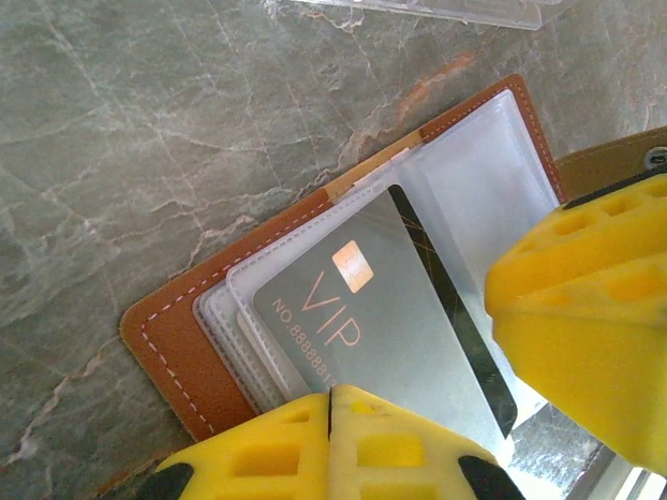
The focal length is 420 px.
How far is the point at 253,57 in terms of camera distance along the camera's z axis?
102mm

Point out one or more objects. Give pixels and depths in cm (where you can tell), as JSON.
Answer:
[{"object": "clear plastic sleeves", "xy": [476, 189]}, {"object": "card holder", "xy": [176, 344], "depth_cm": 8.3}]

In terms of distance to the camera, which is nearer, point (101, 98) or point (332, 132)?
point (101, 98)

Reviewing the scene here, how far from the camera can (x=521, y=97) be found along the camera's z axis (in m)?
0.167

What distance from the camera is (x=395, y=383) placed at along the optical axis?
0.361 feet

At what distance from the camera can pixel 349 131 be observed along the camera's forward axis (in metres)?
0.120

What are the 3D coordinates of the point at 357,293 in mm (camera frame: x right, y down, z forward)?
(6, 11, 106)

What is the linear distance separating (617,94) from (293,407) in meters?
0.287

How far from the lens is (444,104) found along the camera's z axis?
149mm

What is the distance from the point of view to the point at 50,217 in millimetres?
74

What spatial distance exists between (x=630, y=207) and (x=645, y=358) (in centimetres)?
5.4

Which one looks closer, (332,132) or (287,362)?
(287,362)

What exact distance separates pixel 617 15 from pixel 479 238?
236 millimetres

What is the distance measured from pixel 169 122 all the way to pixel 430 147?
0.080 meters

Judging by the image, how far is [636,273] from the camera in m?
0.085

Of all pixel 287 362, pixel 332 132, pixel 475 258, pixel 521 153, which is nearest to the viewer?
pixel 287 362

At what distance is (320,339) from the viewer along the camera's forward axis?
99 mm

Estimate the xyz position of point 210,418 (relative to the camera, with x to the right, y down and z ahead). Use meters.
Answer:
(-0.025, 0.035, 0.086)
